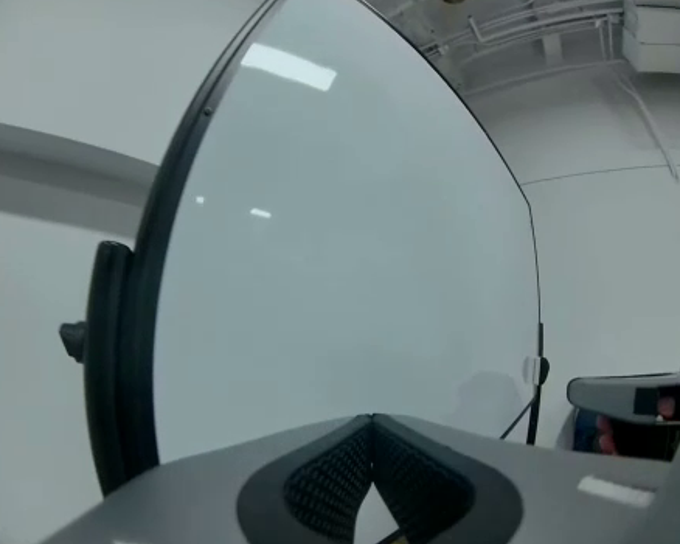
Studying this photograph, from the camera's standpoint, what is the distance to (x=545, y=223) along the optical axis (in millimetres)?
1195

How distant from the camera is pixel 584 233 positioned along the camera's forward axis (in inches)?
39.48

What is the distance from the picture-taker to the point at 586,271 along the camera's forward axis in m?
0.964

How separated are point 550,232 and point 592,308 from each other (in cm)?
55.5

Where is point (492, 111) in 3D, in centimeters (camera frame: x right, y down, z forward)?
(123.0, -142.4, 156.8)

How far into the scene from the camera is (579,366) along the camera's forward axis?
2.846ft

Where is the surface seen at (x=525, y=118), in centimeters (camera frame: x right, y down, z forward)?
(139.7, -128.0, 136.9)

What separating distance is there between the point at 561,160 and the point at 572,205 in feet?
1.207

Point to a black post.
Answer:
(115, 359)

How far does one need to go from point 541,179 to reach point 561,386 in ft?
4.578

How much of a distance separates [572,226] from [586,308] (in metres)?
0.538

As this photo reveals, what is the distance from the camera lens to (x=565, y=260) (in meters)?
1.066

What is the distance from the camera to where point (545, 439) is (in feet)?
2.854

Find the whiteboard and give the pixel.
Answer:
(348, 251)

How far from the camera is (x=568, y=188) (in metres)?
1.108

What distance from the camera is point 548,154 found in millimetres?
1228
